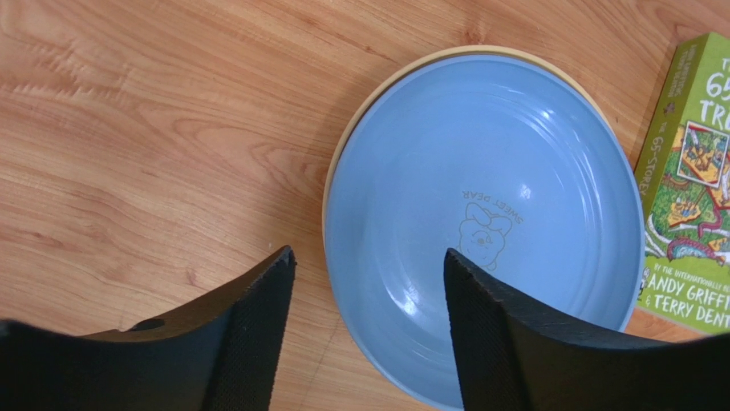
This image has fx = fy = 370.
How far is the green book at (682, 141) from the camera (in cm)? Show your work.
Physical size ≈ 20.4 cm
Endpoints: (682, 43), (682, 325)
Apparent size = 325 - 43 = 282 px
Distance from the camera = focal length · physical size / apparent size = 370 · 20.4 / 282 = 26.8 cm
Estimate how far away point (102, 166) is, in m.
0.194
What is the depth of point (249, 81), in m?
0.209
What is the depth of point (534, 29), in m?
0.249
